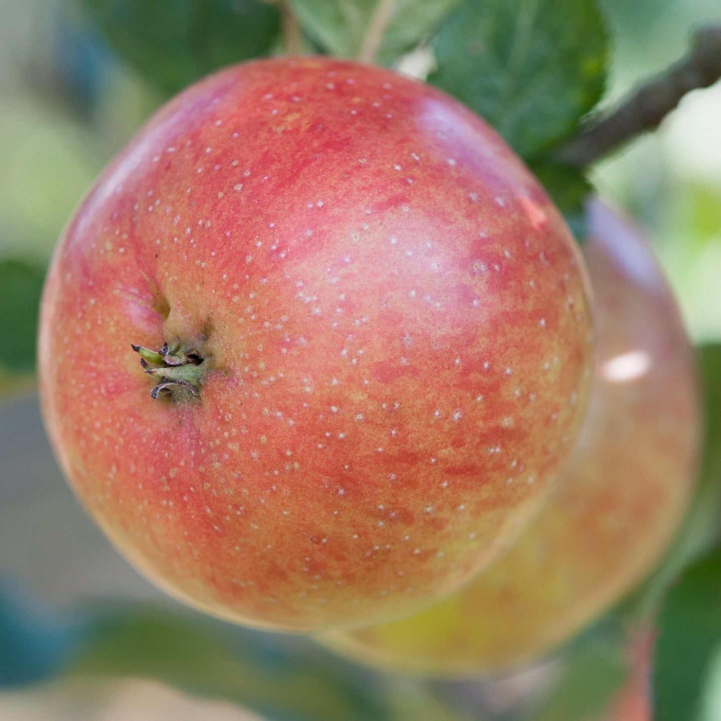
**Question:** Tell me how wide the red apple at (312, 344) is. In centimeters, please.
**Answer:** 6.7 centimeters

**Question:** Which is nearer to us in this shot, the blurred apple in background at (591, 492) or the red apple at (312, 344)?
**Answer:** the red apple

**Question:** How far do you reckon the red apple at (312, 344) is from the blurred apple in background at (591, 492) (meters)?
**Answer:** 0.079 meters

